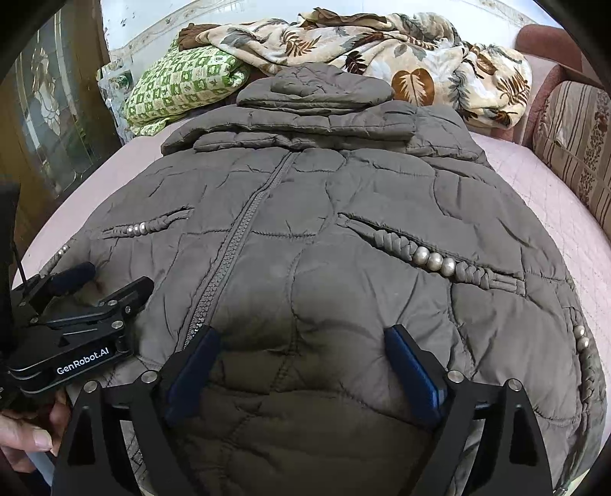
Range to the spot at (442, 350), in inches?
Approximately 3.6in
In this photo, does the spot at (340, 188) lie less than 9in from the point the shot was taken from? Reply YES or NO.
YES
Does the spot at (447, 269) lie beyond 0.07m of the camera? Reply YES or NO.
YES
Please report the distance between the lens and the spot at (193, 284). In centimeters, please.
Approximately 12.2cm
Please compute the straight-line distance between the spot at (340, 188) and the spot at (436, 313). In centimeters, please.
Approximately 11.8cm
